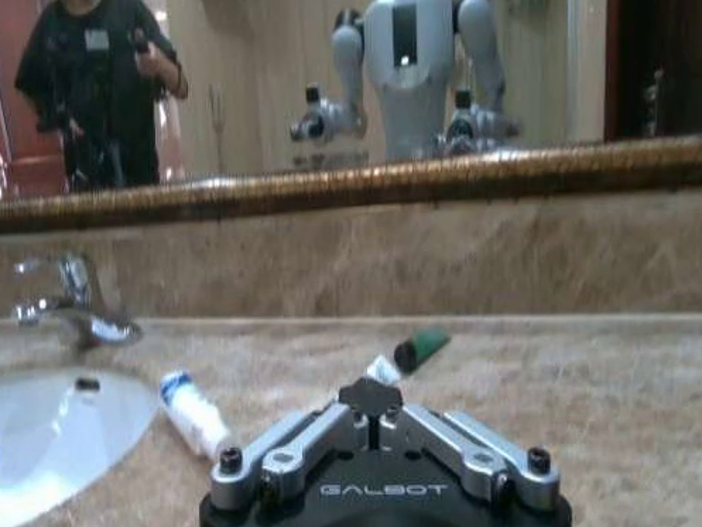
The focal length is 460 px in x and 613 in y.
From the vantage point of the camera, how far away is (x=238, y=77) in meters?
2.794

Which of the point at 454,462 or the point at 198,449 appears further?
the point at 198,449

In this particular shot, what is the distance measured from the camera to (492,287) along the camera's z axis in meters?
0.655

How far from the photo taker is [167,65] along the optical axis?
5.611 feet

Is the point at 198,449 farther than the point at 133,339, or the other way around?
the point at 133,339

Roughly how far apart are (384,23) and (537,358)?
41.66 inches

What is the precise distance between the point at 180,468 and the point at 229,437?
6.1 centimetres

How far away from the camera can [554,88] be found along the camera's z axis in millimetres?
2700

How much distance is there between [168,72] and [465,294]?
1472 millimetres

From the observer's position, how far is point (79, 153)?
1586mm

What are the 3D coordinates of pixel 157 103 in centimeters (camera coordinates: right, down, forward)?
(-73.4, -45.3, 172.3)

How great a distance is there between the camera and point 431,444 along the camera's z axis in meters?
0.145

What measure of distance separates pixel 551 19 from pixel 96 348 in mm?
2790

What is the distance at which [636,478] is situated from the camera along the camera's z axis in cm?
38.5

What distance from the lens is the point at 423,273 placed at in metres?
0.675

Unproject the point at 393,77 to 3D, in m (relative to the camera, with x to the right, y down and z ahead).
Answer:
(0.127, -0.422, 1.386)

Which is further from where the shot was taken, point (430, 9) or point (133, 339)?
point (430, 9)

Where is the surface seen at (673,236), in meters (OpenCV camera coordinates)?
(0.414, -0.026, 0.594)

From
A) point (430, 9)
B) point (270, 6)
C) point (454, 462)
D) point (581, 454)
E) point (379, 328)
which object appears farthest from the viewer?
point (270, 6)

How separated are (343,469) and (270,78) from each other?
9.481ft

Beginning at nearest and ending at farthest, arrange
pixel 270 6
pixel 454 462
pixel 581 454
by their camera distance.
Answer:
pixel 454 462
pixel 581 454
pixel 270 6

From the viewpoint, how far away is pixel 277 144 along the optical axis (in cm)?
286.1

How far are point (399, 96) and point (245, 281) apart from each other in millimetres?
829
